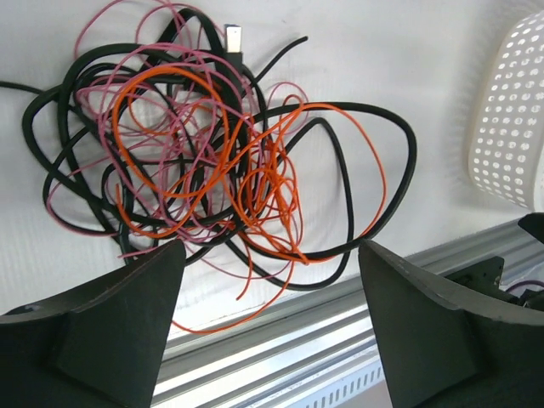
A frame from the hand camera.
Compared with the fingertips, the white basket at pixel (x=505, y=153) sits off to the side by 0.234 m to the right.
The white basket sits 0.332 m from the camera.
